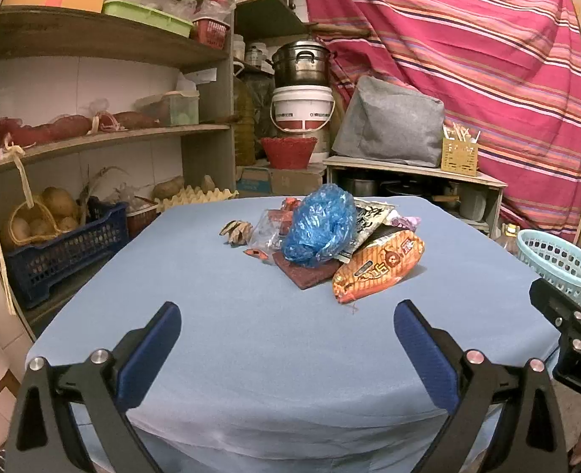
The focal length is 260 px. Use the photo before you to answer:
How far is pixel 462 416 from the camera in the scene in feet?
0.141

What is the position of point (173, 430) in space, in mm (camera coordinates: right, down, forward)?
(-94, 160, 154)

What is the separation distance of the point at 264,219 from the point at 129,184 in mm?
659

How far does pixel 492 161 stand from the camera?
1.002 metres

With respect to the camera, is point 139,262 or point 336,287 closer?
point 336,287

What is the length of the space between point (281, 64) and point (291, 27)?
0.312 metres

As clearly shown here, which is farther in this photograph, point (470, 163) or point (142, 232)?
point (470, 163)

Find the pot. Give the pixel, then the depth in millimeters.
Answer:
[301, 58], 977 millimeters

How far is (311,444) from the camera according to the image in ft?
0.557

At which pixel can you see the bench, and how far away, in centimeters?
(243, 329), 25.2 centimeters

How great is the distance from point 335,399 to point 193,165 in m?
1.048

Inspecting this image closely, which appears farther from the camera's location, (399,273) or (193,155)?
(193,155)

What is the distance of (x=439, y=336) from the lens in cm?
7.9

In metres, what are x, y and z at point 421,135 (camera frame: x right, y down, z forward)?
(0.526, -0.398, 0.889)

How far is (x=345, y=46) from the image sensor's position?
1086 mm

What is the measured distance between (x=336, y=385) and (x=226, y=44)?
1.065 metres

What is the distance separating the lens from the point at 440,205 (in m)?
1.015

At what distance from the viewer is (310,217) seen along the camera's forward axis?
33.6cm

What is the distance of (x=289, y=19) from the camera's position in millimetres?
947
